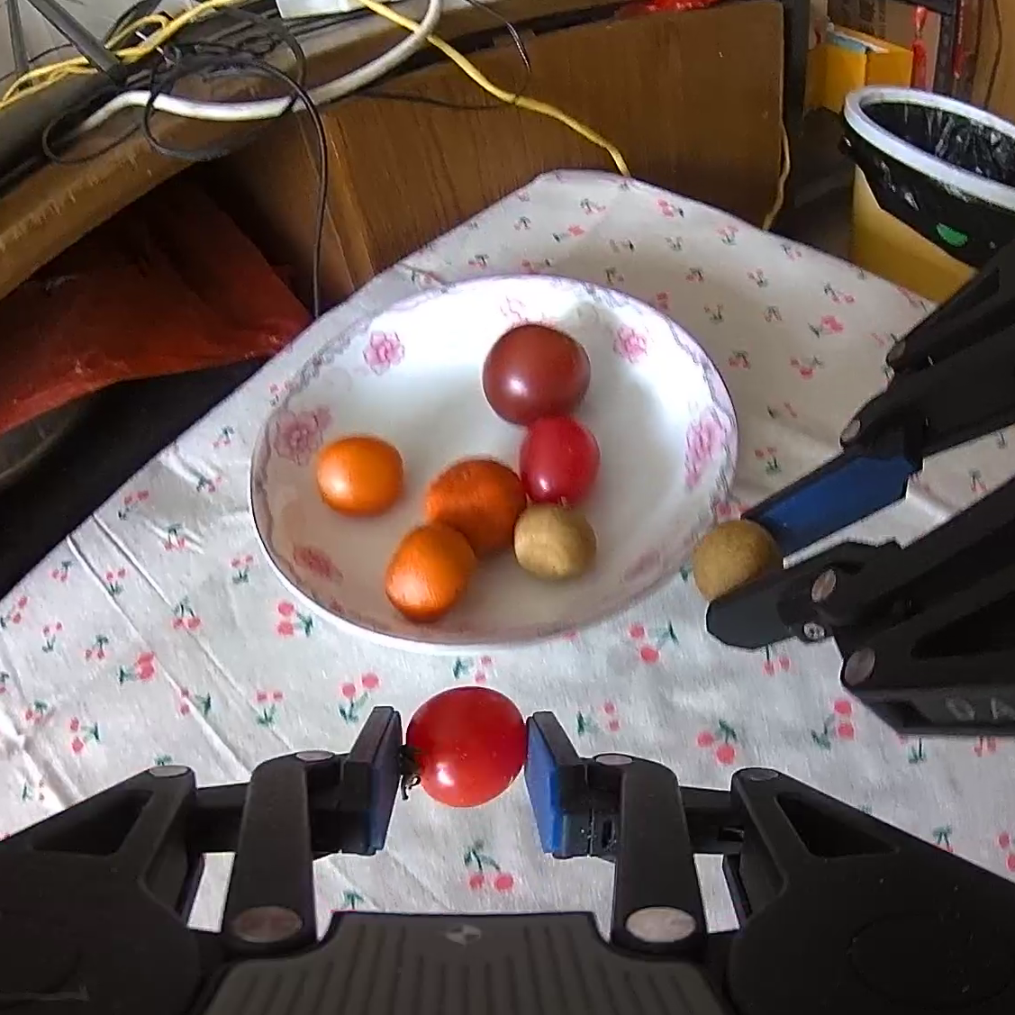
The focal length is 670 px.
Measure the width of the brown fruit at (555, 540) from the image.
Roughly 26 mm.
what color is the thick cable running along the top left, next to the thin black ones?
the thick cable is white.
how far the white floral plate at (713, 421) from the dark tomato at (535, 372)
Roughly 66 mm.
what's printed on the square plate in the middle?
the plate is round, with pink flowers on it.
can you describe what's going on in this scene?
a black gripper is holding a round fruit over a table covered with a printed cloth, and another gripper at the right holds one too. a shallow dish with more small round produce sits in the middle. cables, wooden furniture and a bin are in the background.
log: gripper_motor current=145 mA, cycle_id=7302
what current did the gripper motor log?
the gripper motor logged a current of 145 mA.
